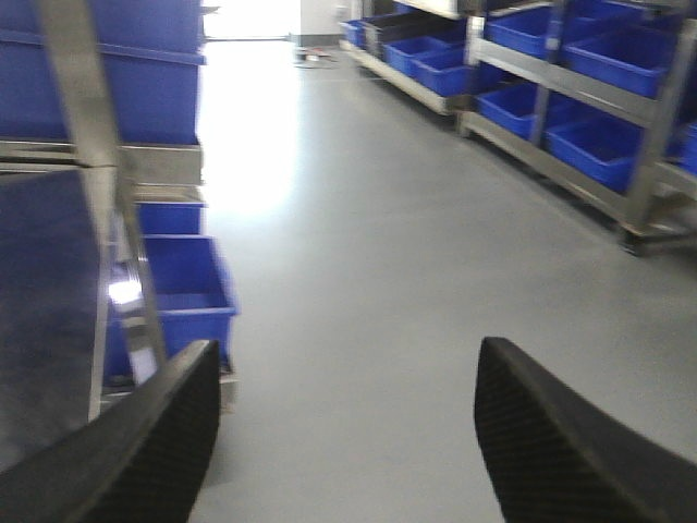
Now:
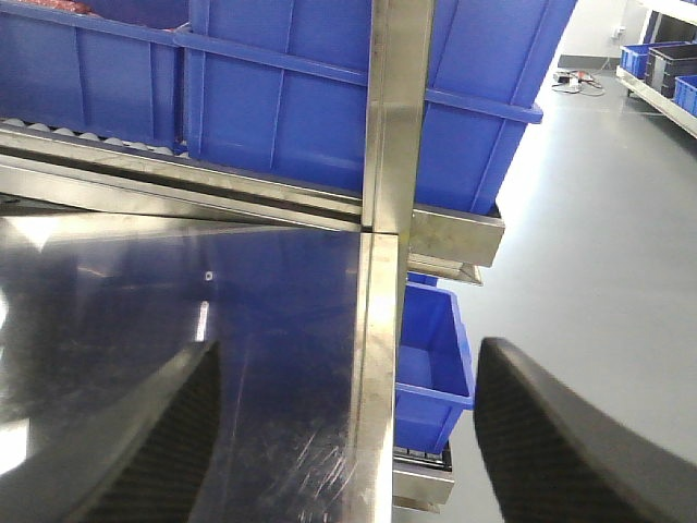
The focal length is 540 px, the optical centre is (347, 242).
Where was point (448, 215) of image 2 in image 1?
[154, 147]
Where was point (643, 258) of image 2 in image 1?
[381, 192]
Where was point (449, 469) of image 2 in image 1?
[232, 371]
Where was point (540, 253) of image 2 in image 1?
[302, 204]
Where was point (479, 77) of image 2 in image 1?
[147, 32]
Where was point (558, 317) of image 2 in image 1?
[321, 250]
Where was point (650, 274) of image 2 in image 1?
[387, 202]
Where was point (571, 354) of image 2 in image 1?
[334, 275]
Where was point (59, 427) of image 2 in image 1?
out of view
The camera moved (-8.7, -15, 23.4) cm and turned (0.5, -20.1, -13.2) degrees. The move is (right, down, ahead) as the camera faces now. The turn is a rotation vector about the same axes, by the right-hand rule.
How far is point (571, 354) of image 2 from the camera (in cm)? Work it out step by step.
In image 1: (334, 275)
Lens distortion: small
Without the rotation = (334, 275) rotated by (-0.5, 20.1, 13.2) degrees = (520, 300)
Shift in y = 300 - 354 = -54 px
Pixels from centre = 300 - 242 = 58 px
Depth = (focal length * move down - pixels from centre * move ahead) / shift = (540 * (-15) - 58 * 23.4) / (-54) = (-8100 - 1357.2) / (-54) = -9457.2 / (-54) = 175.1 cm
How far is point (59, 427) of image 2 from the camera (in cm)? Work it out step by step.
In image 1: out of view, so can't triangulate
Depth: about 41.8 cm
